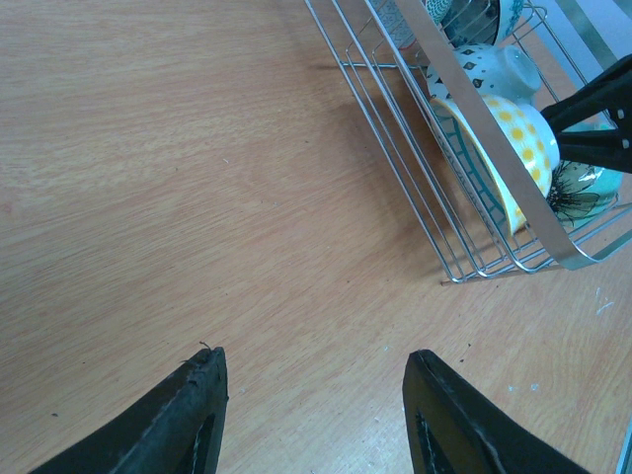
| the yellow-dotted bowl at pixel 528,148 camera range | 26cm |
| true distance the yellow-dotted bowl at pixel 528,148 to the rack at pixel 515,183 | 6cm |
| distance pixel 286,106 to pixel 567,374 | 33cm |
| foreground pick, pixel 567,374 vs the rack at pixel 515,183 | the rack at pixel 515,183 |
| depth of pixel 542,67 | 60cm |
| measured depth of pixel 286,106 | 30cm |
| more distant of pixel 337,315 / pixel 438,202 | pixel 438,202 |
